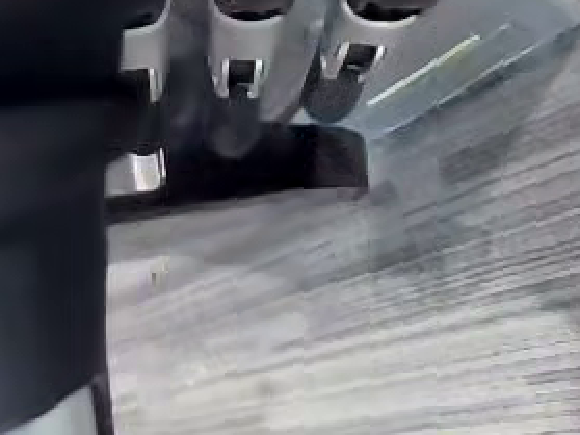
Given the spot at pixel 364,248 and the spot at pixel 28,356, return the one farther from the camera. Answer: the spot at pixel 364,248
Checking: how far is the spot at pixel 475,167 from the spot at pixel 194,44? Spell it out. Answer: fifty-two centimetres
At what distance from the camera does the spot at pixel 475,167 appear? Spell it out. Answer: sixty-five centimetres
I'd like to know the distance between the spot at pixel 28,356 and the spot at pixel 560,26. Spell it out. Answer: sixty centimetres
